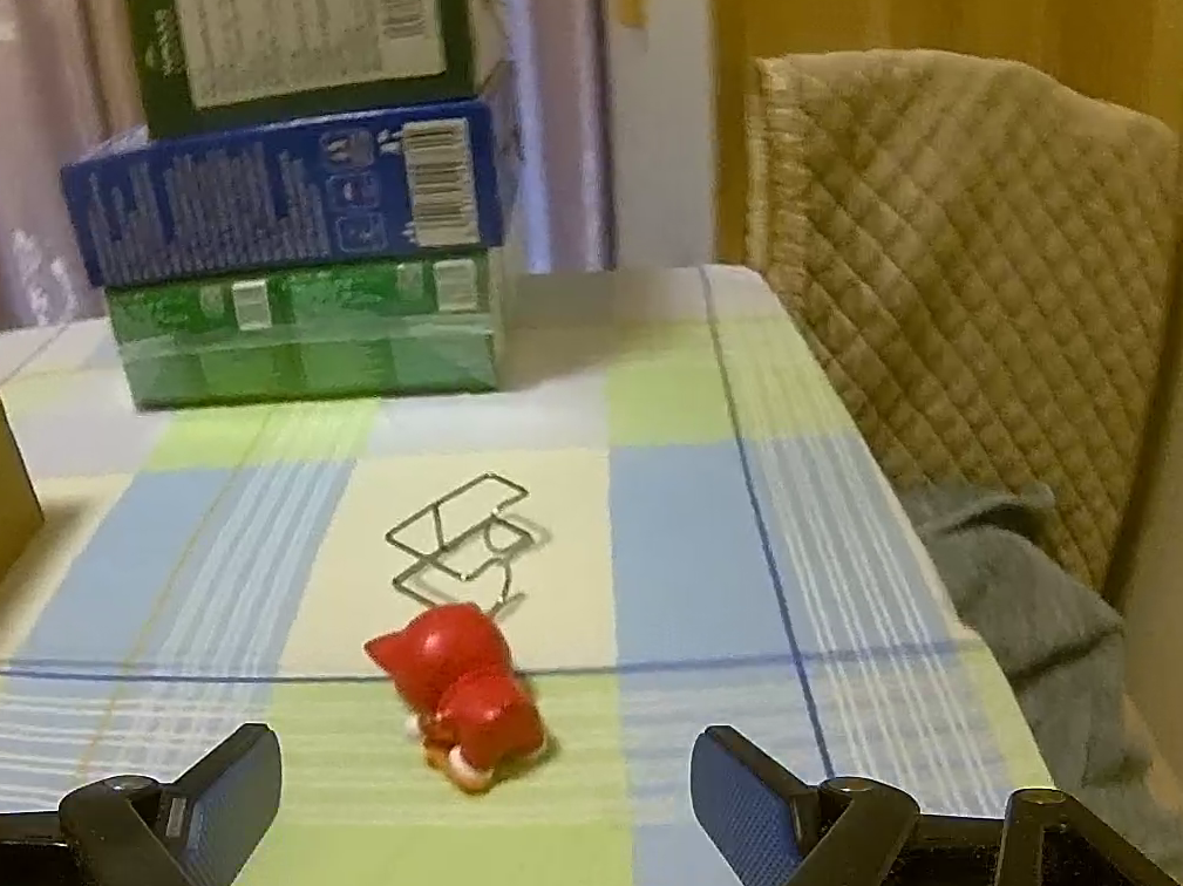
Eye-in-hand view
More than 23 millimetres wide: is that true of the red figurine? Yes or no?
Answer:
Yes
how far apart the red figurine at column 446, row 663 and the box at column 361, row 2
I need it in mm.
Answer:
359 millimetres
How far is the box at column 361, row 2 from where the picture was taken (mm)?
Answer:
421 millimetres
Can u tell how long the red figurine is
I need it in mm.
Answer:
64 millimetres
How far into the scene is the red figurine, counting from the camera (mm)?
Answer:
324 millimetres
